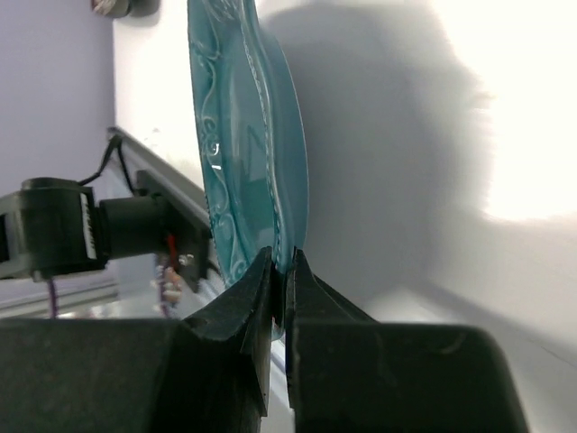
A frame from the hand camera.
The camera sees the teal scalloped plate at (244, 135) at a depth of 18.6 cm.
In this image, the depth of pixel (346, 288) is roughly 19.1 cm.
Of pixel (215, 311) and pixel (503, 316), the one sitting further away is pixel (503, 316).
From the lens, pixel (334, 244) is about 19.4 cm away.
Taking depth into account, the teal scalloped plate at (244, 135) and pixel (334, 244) are 7.5 cm apart.
